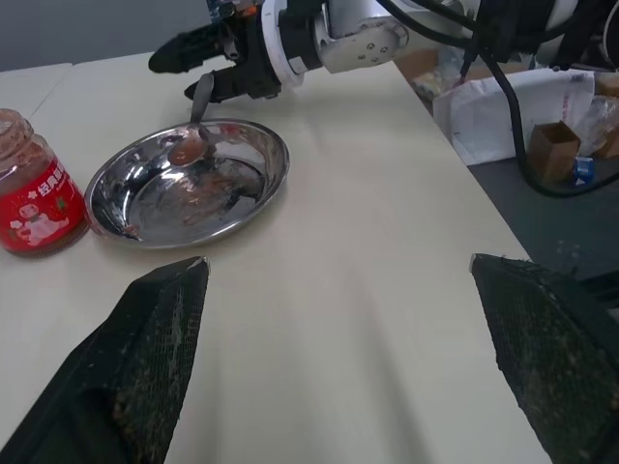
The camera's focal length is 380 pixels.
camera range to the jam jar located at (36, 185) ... 240 mm
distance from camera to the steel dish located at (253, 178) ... 287 mm
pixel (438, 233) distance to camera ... 240 mm
